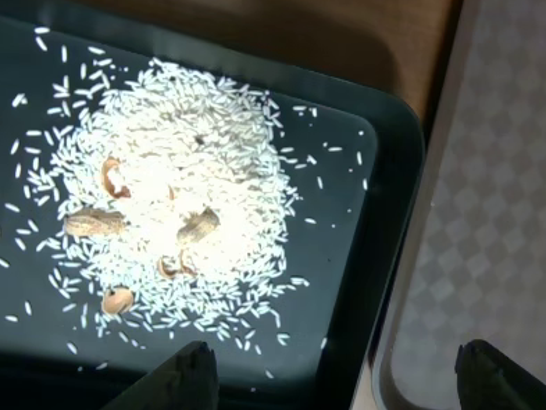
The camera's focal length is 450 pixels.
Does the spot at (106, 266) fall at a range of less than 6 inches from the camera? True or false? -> false
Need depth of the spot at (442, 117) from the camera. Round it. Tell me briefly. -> Depth: 9 inches.
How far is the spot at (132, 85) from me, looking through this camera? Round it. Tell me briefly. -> It's roughly 9 inches from the lens.
